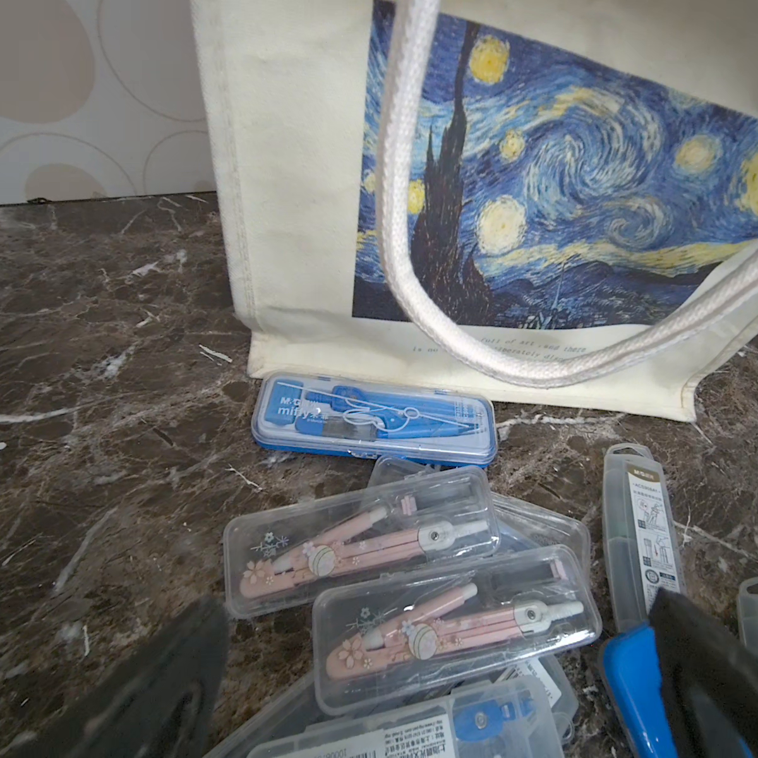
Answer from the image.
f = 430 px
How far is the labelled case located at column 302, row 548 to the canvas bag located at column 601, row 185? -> 233 millimetres
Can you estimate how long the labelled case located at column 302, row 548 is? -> 137 millimetres
